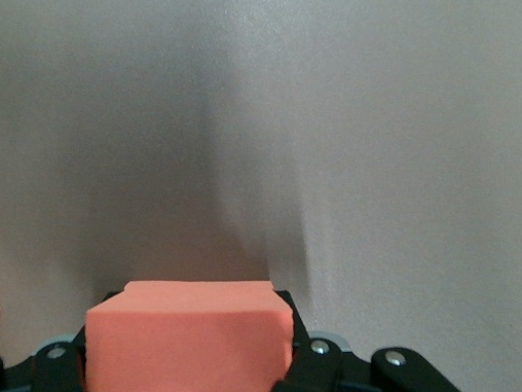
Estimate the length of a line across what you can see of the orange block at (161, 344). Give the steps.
Physical span ≈ 5.9 cm
Edge pixels: (86, 344), (291, 344)
Apparent span = 291 - 86 = 205 px
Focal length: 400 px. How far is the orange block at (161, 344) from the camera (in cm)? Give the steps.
Depth = focal length · physical span / apparent span = 400 · 5.9 / 205 = 11.5 cm
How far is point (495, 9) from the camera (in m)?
0.20
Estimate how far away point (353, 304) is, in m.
0.18
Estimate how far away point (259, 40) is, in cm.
19.2
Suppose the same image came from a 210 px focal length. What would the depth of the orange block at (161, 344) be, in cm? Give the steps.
Depth = focal length · physical span / apparent span = 210 · 5.9 / 205 = 6.0 cm
